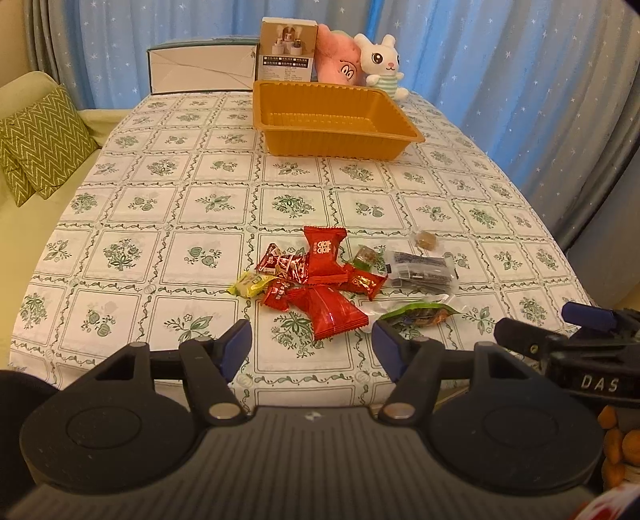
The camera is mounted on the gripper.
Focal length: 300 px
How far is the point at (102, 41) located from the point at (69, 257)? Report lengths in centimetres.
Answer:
117.7cm.
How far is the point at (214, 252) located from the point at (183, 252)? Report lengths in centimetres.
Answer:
3.5cm.
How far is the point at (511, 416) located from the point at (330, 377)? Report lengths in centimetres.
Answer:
20.3cm.
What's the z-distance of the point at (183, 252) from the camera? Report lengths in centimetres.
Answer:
30.4cm.
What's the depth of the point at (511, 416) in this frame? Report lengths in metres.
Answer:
0.049m.
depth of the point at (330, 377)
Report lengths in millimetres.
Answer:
238mm.
